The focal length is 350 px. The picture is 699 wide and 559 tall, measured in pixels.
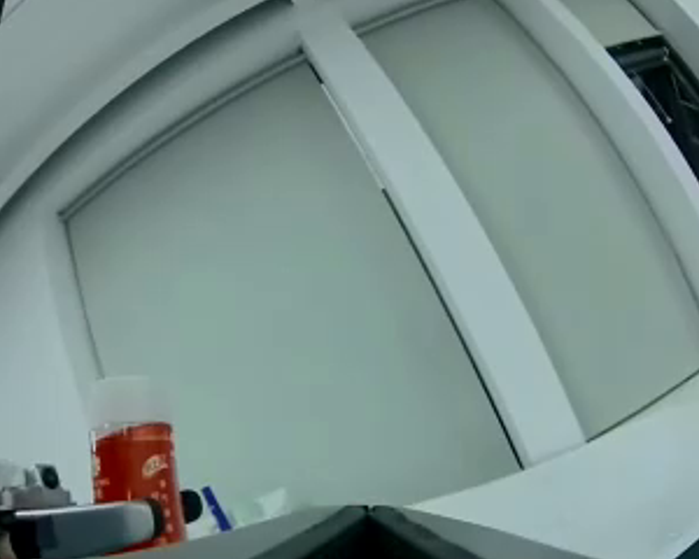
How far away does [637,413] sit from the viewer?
1.070 meters

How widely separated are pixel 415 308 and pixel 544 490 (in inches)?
30.94

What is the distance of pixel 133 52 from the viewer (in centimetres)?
137.7

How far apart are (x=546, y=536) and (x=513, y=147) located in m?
1.483

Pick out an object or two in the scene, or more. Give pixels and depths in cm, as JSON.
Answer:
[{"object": "bathtub", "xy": [646, 476], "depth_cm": 81.0}, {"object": "bottle", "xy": [131, 462], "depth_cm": 17.8}]

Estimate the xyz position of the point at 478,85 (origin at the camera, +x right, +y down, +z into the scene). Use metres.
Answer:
(0.569, -0.899, 1.473)

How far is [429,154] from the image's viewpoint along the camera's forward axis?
127.1cm

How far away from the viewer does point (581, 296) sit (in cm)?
121.6

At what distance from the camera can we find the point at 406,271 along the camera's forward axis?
1.359 metres

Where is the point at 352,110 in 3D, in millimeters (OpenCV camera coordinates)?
(9, -676, 1368)

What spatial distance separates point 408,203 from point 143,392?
1.148 m

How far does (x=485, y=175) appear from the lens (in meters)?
1.380

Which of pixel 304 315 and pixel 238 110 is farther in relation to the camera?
pixel 238 110

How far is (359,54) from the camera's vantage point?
1426 mm

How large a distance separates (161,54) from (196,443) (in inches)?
68.98

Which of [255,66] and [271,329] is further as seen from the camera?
[255,66]

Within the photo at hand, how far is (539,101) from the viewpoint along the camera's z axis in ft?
4.629
